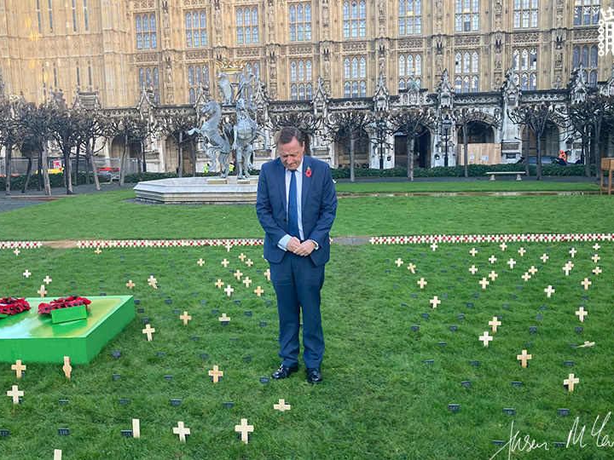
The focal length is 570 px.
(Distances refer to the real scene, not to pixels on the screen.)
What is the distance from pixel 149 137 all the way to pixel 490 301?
41.5 m

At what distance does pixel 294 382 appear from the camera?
4.79 meters

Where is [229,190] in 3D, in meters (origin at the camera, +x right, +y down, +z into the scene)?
(-2.79, -1.43, 20.69)

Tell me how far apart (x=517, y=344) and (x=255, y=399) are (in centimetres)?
266

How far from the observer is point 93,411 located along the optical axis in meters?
4.31

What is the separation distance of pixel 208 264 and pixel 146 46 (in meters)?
49.8

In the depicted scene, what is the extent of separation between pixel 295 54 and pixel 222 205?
35.9 meters

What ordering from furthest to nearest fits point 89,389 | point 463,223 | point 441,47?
point 441,47
point 463,223
point 89,389

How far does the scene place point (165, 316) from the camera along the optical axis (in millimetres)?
6682

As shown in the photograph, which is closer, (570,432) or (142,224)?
(570,432)

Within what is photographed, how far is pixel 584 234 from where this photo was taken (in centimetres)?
1200

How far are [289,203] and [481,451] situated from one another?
240 centimetres

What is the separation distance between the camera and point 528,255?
9.98m

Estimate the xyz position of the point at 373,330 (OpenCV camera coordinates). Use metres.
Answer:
(0.70, 1.07, 6.09)

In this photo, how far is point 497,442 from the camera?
12.4ft

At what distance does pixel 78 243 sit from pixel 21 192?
21120 mm

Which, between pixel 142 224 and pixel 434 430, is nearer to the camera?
pixel 434 430

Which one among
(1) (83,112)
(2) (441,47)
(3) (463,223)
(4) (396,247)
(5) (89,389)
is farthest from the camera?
(2) (441,47)

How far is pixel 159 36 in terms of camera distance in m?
53.6

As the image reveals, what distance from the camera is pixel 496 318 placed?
598 centimetres

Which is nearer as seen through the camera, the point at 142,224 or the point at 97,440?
the point at 97,440

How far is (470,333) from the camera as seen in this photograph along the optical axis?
5.91m

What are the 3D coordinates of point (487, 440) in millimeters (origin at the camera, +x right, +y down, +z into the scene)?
(1187, 1390, 3801)
